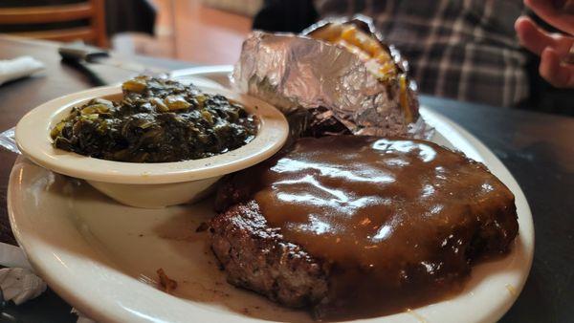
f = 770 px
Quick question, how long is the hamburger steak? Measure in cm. 12.8
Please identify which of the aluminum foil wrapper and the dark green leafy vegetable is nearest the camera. dark green leafy vegetable
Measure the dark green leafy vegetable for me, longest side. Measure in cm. 9.7
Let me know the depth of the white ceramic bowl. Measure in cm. 33.4
